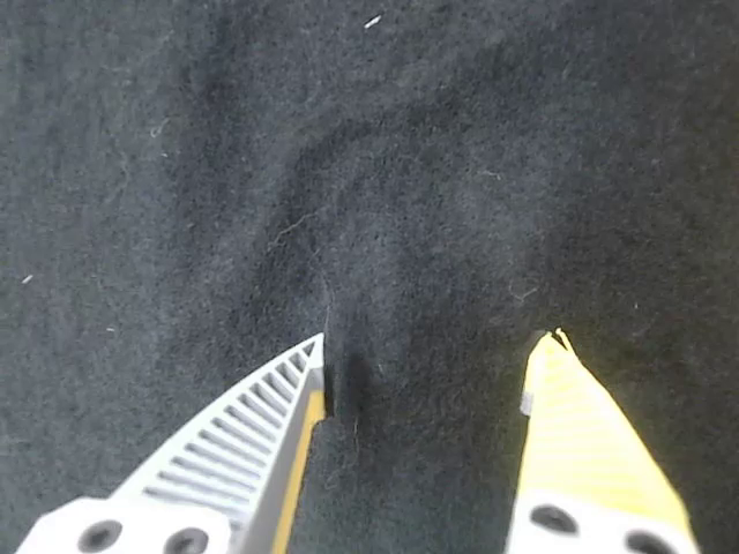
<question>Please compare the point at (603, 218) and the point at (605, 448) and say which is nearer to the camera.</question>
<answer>point at (605, 448)</answer>
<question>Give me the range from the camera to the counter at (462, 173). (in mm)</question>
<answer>134</answer>
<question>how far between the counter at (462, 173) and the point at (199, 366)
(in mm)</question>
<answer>86</answer>
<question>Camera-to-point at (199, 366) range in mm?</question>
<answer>141</answer>
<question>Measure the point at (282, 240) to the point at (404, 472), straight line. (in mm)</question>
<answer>68</answer>
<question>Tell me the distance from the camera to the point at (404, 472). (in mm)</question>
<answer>137</answer>
